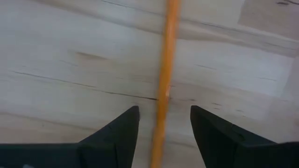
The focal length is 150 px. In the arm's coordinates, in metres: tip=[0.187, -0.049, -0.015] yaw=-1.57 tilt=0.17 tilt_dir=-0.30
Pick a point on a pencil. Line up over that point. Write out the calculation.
Pencil: at (164, 88)
Where the gripper would land: (164, 110)
Error right in the picture ~ 0.000 m
Error up in the picture ~ 0.015 m
Picture right, in the arm's axes = (cos(yaw), sin(yaw)) = (cos(-1.57), sin(-1.57)) = (0.001, -1.000)
Picture up, in the arm's axes = (-sin(yaw), cos(yaw)) = (1.000, 0.001)
Move = error right * picture right + error up * picture up = 0.000 * (0.001, -1.000) + 0.015 * (1.000, 0.001) = (0.015, 0.000) m
New position = tip + move = (0.187, -0.049) + (0.015, 0.000) = (0.202, -0.049) m
Distance to move = sqrt(0.015**2 + 0.000**2) = 0.015 m
Lined up already (within 0.02 m)? 0.015 < 0.02, so yes
